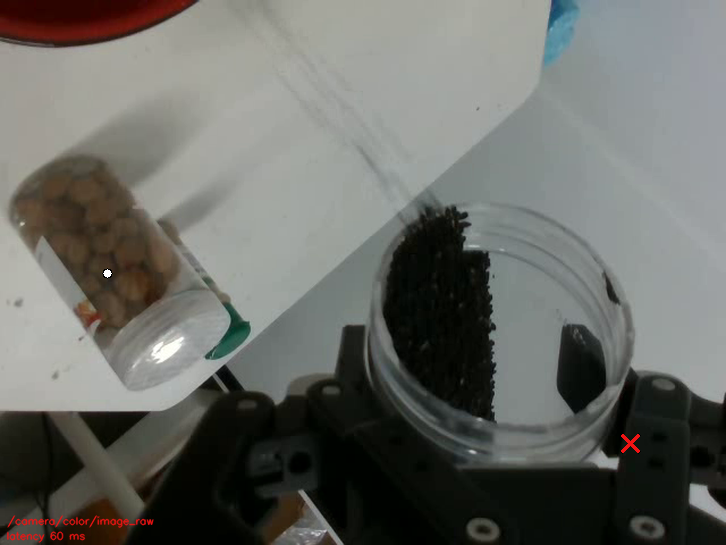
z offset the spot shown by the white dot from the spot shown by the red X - 0.242 meters
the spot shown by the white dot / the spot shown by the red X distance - 0.302 meters
